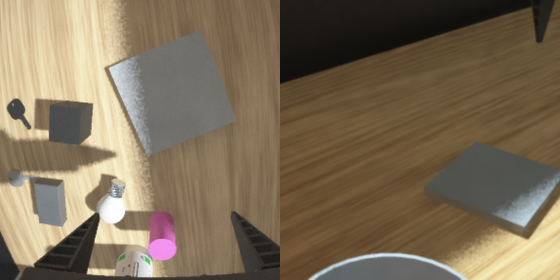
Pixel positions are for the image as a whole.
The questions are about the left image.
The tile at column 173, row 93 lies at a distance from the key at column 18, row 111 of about eighteen centimetres.
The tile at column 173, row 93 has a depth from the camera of twenty-six centimetres.
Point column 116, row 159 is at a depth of thirty centimetres.
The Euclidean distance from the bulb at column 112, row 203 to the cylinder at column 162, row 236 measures seven centimetres.
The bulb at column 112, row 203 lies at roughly twenty-eight centimetres from the camera.
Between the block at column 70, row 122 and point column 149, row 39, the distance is twelve centimetres.
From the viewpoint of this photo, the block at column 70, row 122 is twenty-four centimetres away.
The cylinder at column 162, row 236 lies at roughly twenty-six centimetres from the camera.
